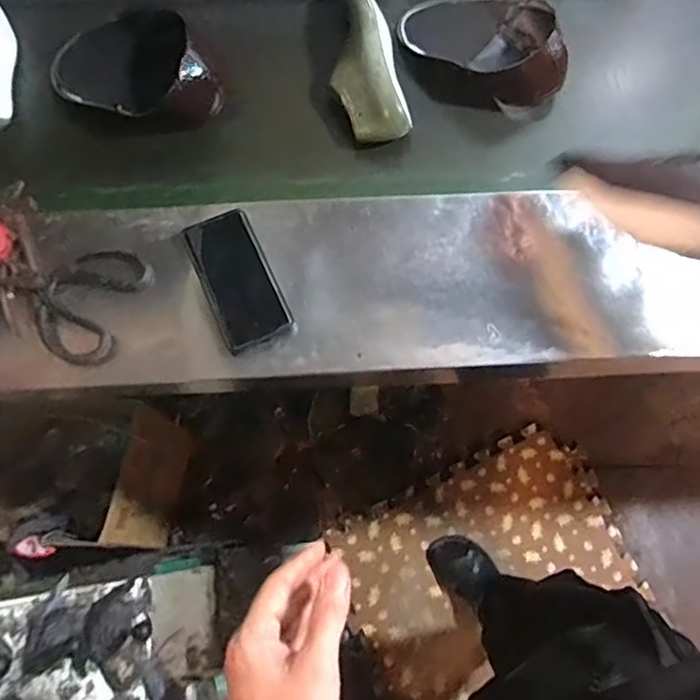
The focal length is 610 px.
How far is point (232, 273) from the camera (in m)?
0.709
